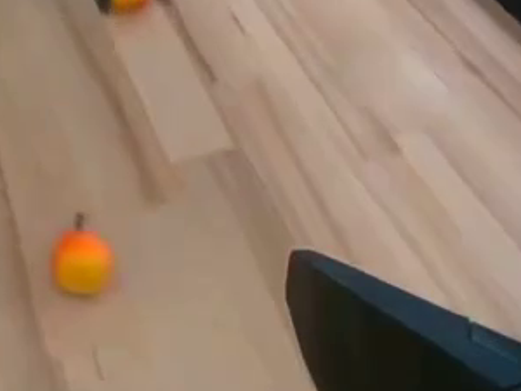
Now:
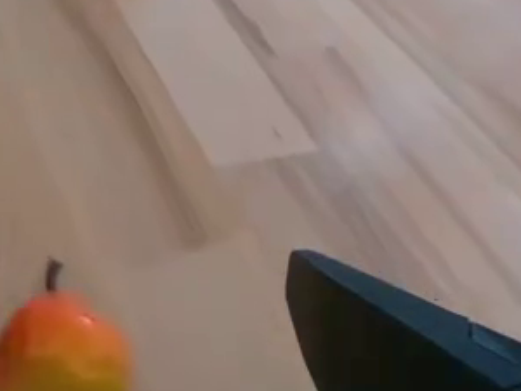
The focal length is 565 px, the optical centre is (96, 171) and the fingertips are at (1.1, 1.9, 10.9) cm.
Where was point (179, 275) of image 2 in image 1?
[146, 220]
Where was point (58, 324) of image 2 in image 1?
[79, 242]
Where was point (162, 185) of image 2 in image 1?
[140, 171]
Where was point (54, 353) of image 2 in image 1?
[78, 254]
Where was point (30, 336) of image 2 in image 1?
[67, 248]
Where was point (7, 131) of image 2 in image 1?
[54, 142]
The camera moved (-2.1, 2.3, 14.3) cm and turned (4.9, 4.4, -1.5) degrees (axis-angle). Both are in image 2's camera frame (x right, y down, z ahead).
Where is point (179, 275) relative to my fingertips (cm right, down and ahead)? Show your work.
Same point in image 1: (146, 220)
Lens distortion: small
Corrected for the turn = (146, 220) rotated by (-4.9, -4.4, 1.5) degrees = (101, 270)
Parallax in x = 101 - 179 = -78 px
Pixels from centre = 101 - 96 = 5 px
Depth = (focal length * move right - pixels from centre * move ahead) / parallax = (565 * (-2.1) - 5 * 14.3) / (-78) = (-1186.5 - 71.5) / (-78) = -1258 / (-78) = 16.1 cm
Right of the camera = (x - centre x) * depth / focal length = (179 - 96) * 16.1 / 565 = 2.4 cm
Down from the camera = (y - centre y) * depth / focal length = (275 - 171) * 16.1 / 565 = 3.0 cm
Offset = (right, down, depth) - fingertips = (2.4, 3.0, 16.1) - (1.1, 1.9, 10.9) = (1.3, 1.1, 5.2) cm
Between the fingers? no
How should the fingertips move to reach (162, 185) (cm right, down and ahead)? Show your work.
Same point in image 1: (140, 171)
Lens distortion: small
Corrected for the turn = (140, 171) rotated by (-4.9, -4.4, 1.5) degrees = (96, 220)
Parallax in x = 96 - 162 = -66 px
Pixels from centre = 96 - 96 = 0 px
Depth = (focal length * move right - pixels from centre * move ahead) / parallax = (565 * (-2.1) - 0 * 14.3) / (-66) = (-1186.5 - 0) / (-66) = -1186.5 / (-66) = 18.0 cm
Right of the camera = (x - centre x) * depth / focal length = (162 - 96) * 18.0 / 565 = 2.1 cm
Down from the camera = (y - centre y) * depth / focal length = (185 - 171) * 18.0 / 565 = 0.4 cm
Offset = (right, down, depth) - fingertips = (2.1, 0.4, 18.0) - (1.1, 1.9, 10.9) = (1.0, -1.5, 7.1) cm
Between the fingers? no
